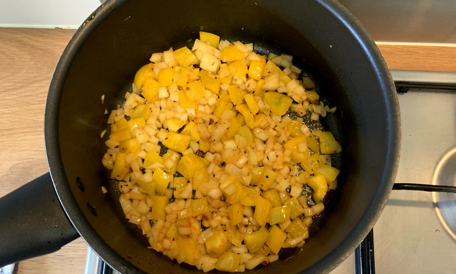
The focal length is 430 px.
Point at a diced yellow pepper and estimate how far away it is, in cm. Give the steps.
Pixel: (262, 211)
Opposite edges: (261, 225), (263, 197)
Span in the image = √((263 - 261)² + (225 - 197)²) = 28 px
Actual span ≈ 1.9 cm
Distance from the camera = focal length × actual span / span in the image = 430 × 1.9 / 28 = 29.2 cm
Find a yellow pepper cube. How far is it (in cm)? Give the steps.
Pixel: (176, 142)
Opposite edges: (162, 142), (189, 142)
Span in the image = 189 - 162 = 27 px
Actual span ≈ 1.9 cm
Distance from the camera = focal length × actual span / span in the image = 430 × 1.9 / 27 = 30.3 cm
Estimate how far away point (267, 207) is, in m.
0.284
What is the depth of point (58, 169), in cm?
22.2
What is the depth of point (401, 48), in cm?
31.4
